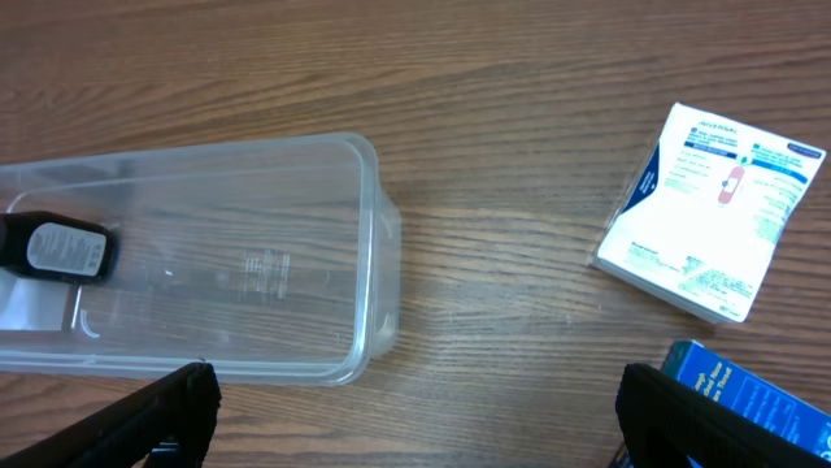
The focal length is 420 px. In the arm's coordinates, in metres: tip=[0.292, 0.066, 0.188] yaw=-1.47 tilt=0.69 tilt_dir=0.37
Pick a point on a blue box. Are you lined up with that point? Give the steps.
Blue box: at (696, 365)
Going straight down, the gripper lands at: (475, 352)
Gap right in the image ≈ 0.122 m
Gap up in the image ≈ -0.004 m
Image right, in the arm's axes = (cos(yaw), sin(yaw)) = (cos(-1.47), sin(-1.47)) = (0.101, -0.995)
Image up, in the arm's axes = (-sin(yaw), cos(yaw)) = (0.995, 0.101)
Move = gap right × image right + gap up × image up = 0.122 × (0.101, -0.995) + (-0.004) × (0.995, 0.101) = (0.008, -0.122) m
Goal = tip + move = (0.292, 0.066) + (0.008, -0.122) = (0.300, -0.056) m
Length of the move = √(0.008² + (-0.122)²) = 0.122 m
Lined up (within 0.02 m)? 0.122 ≥ 0.02, so no
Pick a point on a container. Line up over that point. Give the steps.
Container: at (252, 286)
Going straight down, the gripper lands at: (475, 352)
Gap right in the image ≈ -0.175 m
Gap up in the image ≈ 0.047 m
Image right, in the arm's axes = (cos(yaw), sin(yaw)) = (cos(-1.47), sin(-1.47)) = (0.101, -0.995)
Image up, in the arm's axes = (-sin(yaw), cos(yaw)) = (0.995, 0.101)
Move = gap right × image right + gap up × image up = -0.175 × (0.101, -0.995) + 0.047 × (0.995, 0.101) = (0.029, 0.179) m
Goal = tip + move = (0.292, 0.066) + (0.029, 0.179) = (0.321, 0.245) m
Length of the move = √(0.029² + 0.179²) = 0.181 m
Lined up before the move (within 0.02 m)? 0.181 ≥ 0.02, so no
